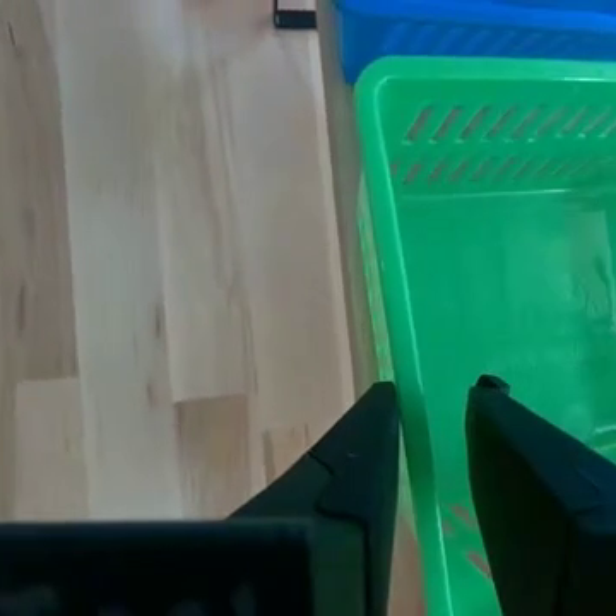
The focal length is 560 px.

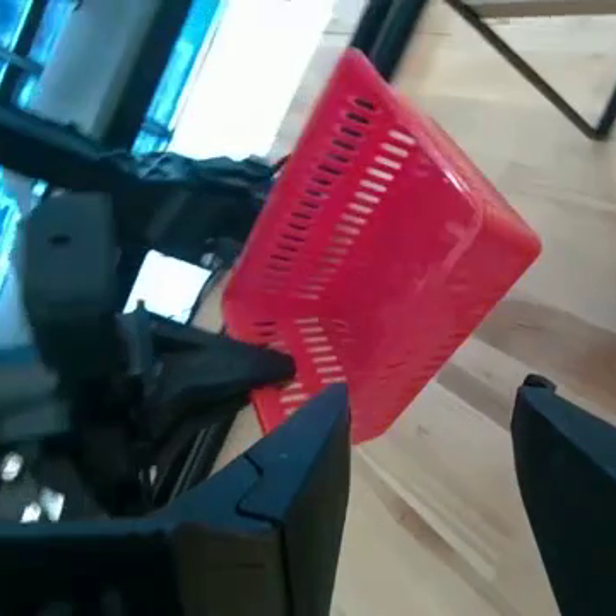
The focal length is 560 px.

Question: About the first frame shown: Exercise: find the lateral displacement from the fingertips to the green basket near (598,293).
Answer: right: 0.063 m

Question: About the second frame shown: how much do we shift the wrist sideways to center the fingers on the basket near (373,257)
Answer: left: 0.014 m

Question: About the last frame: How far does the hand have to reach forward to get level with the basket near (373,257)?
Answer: 0.183 m

